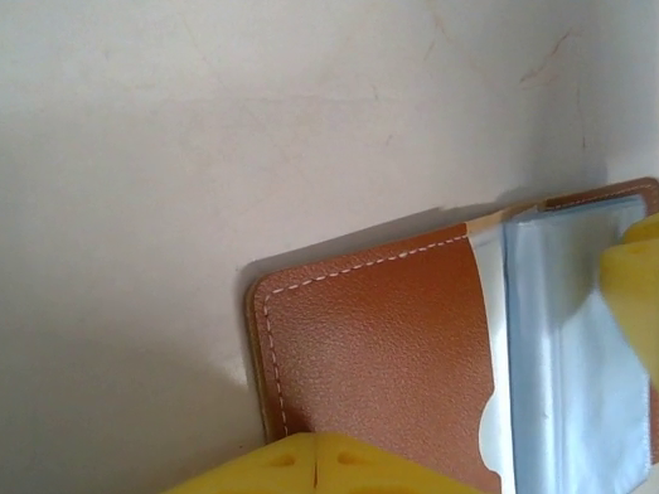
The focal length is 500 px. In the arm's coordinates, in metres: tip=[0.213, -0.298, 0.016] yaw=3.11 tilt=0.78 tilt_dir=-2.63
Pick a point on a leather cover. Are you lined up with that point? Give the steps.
Leather cover: pixel (371, 338)
Going straight down, the gripper lands at: (301, 450)
Error right in the picture ≈ 0.014 m
Error up in the picture ≈ 0.021 m
Picture right, in the arm's axes = (cos(yaw), sin(yaw)) = (cos(3.11), sin(3.11)) = (-1.000, 0.032)
Picture up, in the arm's axes = (-sin(yaw), cos(yaw)) = (-0.032, -1.000)
Move = error right × picture right + error up × picture up = 0.014 × (-1.000, 0.032) + 0.021 × (-0.032, -1.000) = (-0.015, -0.021) m
Target = tip + move = (0.213, -0.298) + (-0.015, -0.021) = (0.198, -0.319) m
Distance to move = √((-0.015)² + (-0.021)²) = 0.026 m
Lined up (within 0.02 m)? 0.026 ≥ 0.02, so no
